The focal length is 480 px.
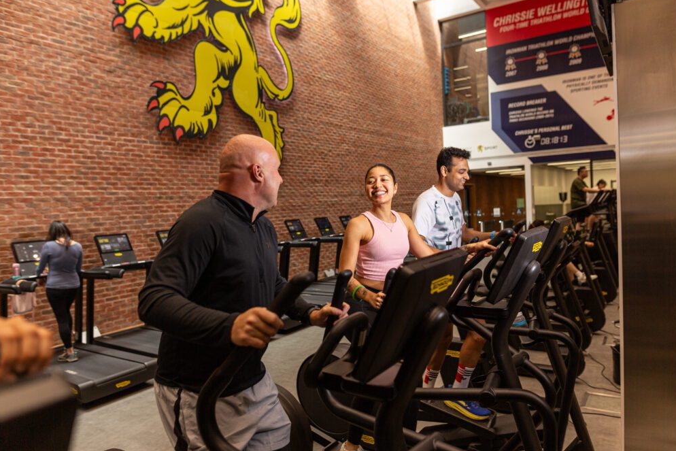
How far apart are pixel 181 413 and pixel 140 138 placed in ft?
16.8

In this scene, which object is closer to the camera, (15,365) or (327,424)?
(15,365)

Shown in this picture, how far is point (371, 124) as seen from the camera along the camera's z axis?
1062cm

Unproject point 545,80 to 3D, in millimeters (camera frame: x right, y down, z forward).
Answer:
(4719, -3301, 10939)

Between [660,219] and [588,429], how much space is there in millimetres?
1714

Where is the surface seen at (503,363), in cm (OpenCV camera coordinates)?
(64, 54, 186)

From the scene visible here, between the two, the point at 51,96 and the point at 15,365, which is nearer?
the point at 15,365

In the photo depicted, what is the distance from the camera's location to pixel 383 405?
45.1 inches

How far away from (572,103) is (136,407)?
1060 cm

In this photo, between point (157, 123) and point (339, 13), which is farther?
point (339, 13)

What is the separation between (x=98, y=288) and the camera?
5.58 metres

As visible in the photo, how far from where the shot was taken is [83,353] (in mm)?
4539

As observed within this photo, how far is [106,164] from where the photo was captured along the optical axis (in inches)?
222

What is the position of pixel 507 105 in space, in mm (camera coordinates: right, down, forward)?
(4020, -2847, 11412)

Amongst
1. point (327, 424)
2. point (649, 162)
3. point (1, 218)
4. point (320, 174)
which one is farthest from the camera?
point (320, 174)

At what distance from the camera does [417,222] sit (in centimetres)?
322

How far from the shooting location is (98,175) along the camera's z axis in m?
5.55

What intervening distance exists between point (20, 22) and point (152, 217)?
2.50 m

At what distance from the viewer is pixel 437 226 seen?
131 inches

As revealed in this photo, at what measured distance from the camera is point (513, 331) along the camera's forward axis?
6.94 feet

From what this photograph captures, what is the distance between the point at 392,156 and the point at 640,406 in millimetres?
9545

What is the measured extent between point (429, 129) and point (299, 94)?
5.18 m

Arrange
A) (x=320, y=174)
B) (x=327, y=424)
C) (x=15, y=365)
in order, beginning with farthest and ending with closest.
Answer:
(x=320, y=174) → (x=327, y=424) → (x=15, y=365)
